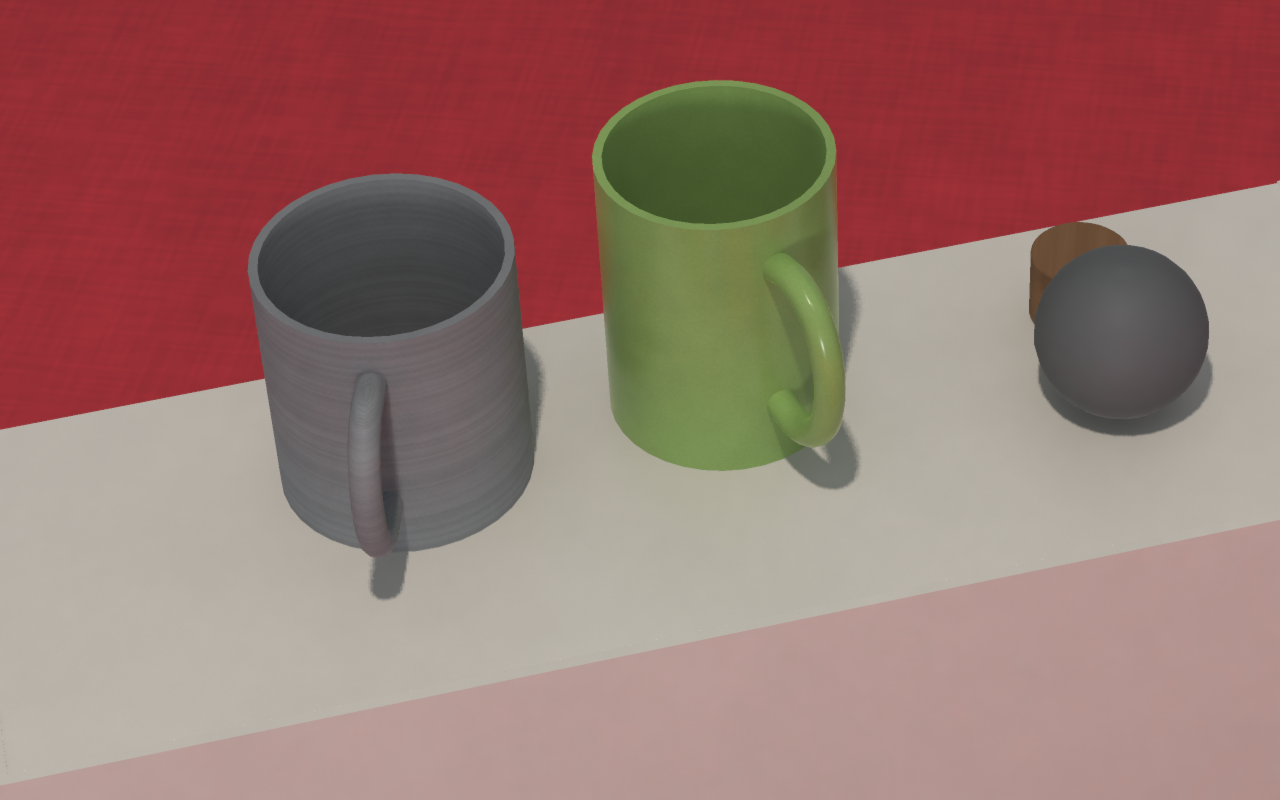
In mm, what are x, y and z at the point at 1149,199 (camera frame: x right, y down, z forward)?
(275, -108, 1900)

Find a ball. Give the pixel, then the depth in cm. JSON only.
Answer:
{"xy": [1121, 331], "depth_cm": 111.9}

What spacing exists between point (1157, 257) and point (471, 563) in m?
0.242

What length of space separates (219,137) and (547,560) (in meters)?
0.907

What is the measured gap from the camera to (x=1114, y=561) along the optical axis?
1.113 metres

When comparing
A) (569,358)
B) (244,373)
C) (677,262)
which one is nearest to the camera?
(677,262)

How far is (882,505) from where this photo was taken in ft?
3.717

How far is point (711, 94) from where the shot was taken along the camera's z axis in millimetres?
1139

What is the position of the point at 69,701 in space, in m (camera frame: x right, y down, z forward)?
(-0.176, 0.093, 1.086)

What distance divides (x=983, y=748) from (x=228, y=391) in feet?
0.919

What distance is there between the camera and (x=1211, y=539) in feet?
3.666

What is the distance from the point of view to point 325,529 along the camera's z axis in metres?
1.132

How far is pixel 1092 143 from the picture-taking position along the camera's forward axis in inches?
76.33

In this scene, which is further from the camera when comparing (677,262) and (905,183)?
(905,183)

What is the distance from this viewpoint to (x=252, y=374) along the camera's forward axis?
1828 millimetres

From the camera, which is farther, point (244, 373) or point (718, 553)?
point (244, 373)

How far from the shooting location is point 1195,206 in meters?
1.239

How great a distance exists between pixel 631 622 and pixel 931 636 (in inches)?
3.80
